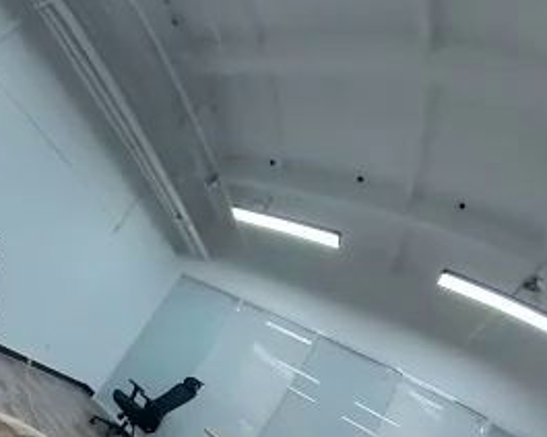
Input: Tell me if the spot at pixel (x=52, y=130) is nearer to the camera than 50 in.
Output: no
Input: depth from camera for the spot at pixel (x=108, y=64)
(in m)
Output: The depth is 2.889 m.
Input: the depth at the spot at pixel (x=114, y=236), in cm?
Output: It's roughly 358.0 cm from the lens.
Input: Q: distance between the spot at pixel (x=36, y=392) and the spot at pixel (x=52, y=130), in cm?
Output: ~268.4 cm
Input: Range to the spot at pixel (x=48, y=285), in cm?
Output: 274.8 cm or so.
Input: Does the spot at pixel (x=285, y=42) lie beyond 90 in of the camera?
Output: yes
